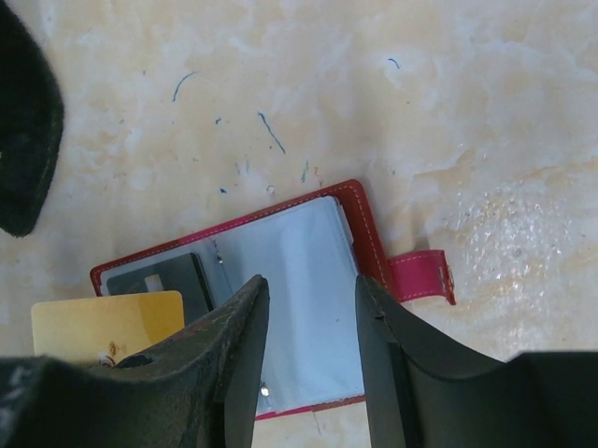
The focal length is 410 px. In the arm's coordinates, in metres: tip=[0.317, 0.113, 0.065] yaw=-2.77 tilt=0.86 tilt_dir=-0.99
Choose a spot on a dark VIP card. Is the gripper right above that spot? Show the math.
Dark VIP card: at (174, 274)
Where the gripper would land: (334, 268)
Offset right in the image ≈ -0.084 m
Offset up in the image ≈ -0.007 m
Image right, in the arm's axes = (cos(yaw), sin(yaw)) = (cos(-2.77), sin(-2.77)) = (-0.932, -0.363)
Image up, in the arm's axes = (-sin(yaw), cos(yaw)) = (0.363, -0.932)
Move = offset right * image right + offset up * image up = -0.084 * (-0.932, -0.363) + (-0.007) * (0.363, -0.932) = (0.076, 0.037) m
New position = tip + move = (0.317, 0.113) + (0.076, 0.037) = (0.393, 0.150) m
Length of the move = sqrt(0.076^2 + 0.037^2) = 0.085 m
Lined up (within 0.02 m)? 0.085 >= 0.02, so no
